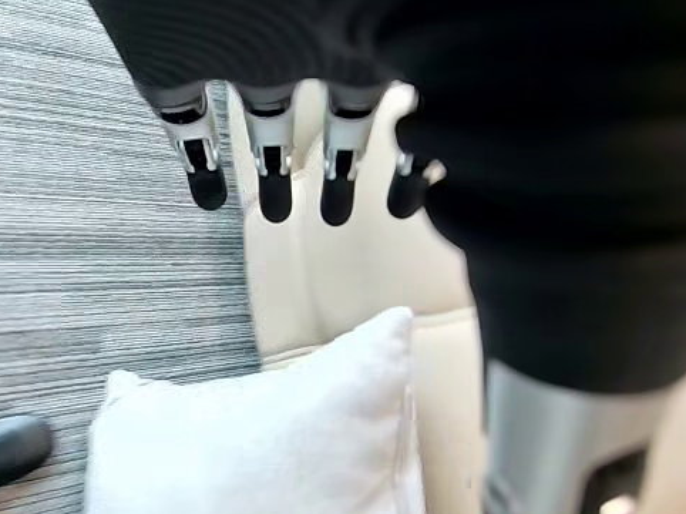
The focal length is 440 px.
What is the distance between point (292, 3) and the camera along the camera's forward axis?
0.071m

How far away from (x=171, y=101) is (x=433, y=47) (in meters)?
0.074

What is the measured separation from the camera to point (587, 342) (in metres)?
0.062

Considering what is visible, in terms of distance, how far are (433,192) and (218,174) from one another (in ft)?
0.375

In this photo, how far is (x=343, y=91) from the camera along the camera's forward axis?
11.5 centimetres

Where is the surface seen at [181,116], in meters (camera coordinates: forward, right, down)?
(0.133, -0.047, -0.040)

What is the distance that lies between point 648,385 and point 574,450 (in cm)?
1.6

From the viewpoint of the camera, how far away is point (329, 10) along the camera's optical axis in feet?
0.229

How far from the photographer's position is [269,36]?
0.261ft

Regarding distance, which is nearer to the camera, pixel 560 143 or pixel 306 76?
pixel 560 143

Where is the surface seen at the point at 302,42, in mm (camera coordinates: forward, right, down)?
(80, -7, -37)

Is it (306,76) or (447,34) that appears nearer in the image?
(447,34)

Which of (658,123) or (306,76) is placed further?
(306,76)

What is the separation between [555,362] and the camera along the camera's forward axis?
2.58 inches

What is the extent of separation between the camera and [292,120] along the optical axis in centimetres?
15.6

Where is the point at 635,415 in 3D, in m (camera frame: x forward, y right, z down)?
(0.067, 0.044, 0.024)

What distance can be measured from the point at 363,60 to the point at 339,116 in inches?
2.85

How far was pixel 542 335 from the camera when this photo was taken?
65mm

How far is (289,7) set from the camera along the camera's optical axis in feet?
0.236

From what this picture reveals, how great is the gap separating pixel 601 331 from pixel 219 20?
7.6cm

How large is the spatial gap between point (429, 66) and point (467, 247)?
27mm
